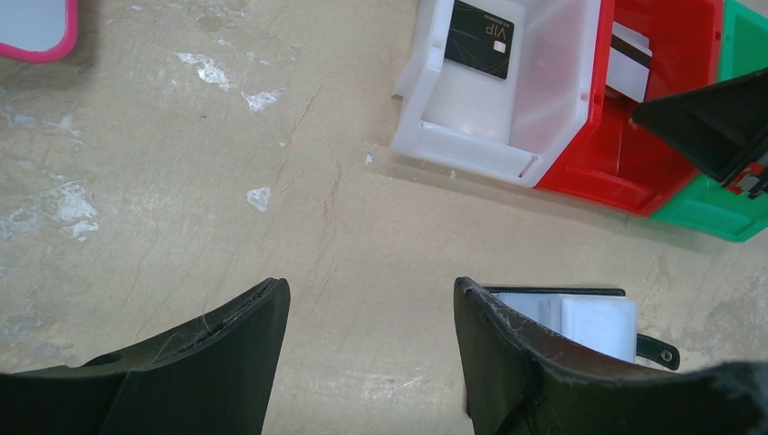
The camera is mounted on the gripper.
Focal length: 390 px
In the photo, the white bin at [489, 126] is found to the right of the gripper.
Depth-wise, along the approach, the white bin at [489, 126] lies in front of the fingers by 19.8 cm.
